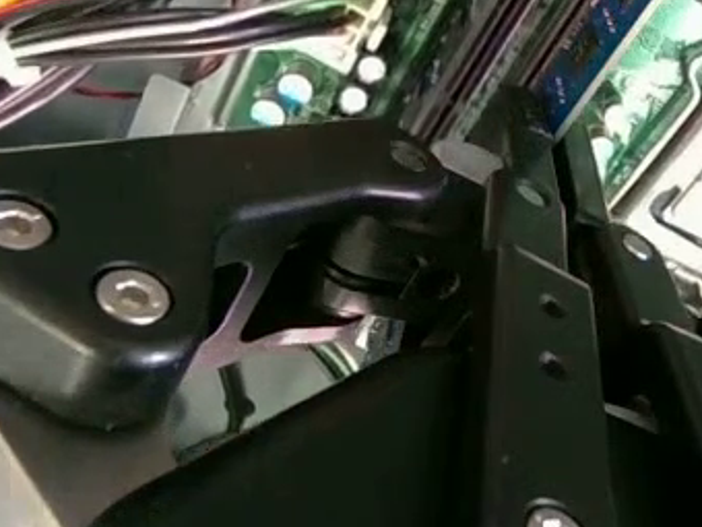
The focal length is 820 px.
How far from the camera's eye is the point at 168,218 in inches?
3.45

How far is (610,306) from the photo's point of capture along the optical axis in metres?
0.11

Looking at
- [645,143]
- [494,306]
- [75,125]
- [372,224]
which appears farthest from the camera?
[75,125]

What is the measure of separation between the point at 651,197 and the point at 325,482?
14.4cm

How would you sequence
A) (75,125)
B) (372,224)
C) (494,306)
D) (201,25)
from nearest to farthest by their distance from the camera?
(494,306) < (372,224) < (201,25) < (75,125)

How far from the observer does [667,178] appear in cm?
18.7

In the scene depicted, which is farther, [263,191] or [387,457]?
[263,191]

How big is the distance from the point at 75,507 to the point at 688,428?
0.06m

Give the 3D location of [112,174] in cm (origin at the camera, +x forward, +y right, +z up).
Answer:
(9.0, -2.5, 1.0)

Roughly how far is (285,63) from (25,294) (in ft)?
0.41

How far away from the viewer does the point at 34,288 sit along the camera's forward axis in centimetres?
7.4

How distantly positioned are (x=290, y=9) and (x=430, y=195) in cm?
5.3

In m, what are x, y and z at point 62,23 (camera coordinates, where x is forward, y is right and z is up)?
(0.135, -0.046, 0.038)

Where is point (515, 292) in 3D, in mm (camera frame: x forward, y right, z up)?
(94, 19, -3)

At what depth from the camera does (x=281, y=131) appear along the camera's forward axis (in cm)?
11.0

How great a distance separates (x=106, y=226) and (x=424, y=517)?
0.134ft

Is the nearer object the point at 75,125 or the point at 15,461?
the point at 15,461

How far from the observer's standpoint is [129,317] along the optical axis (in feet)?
0.25

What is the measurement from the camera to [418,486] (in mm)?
75

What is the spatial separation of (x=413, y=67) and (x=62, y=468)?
128 millimetres

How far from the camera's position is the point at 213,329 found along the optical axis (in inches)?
3.99

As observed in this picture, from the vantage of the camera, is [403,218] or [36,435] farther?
[403,218]

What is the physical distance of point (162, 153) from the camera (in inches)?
3.79
